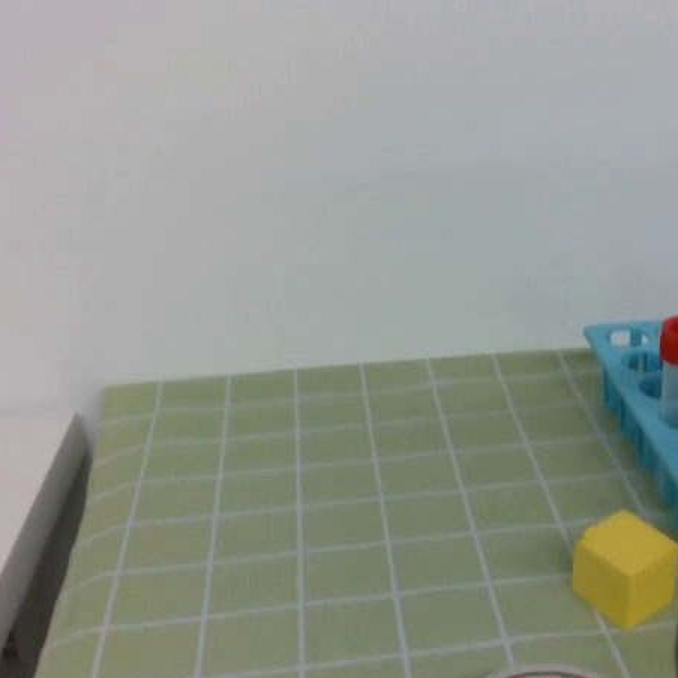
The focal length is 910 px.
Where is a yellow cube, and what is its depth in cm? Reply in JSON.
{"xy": [623, 567], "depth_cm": 43.5}
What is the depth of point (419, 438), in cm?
60.6
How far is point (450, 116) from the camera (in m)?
0.61
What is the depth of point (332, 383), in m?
0.68
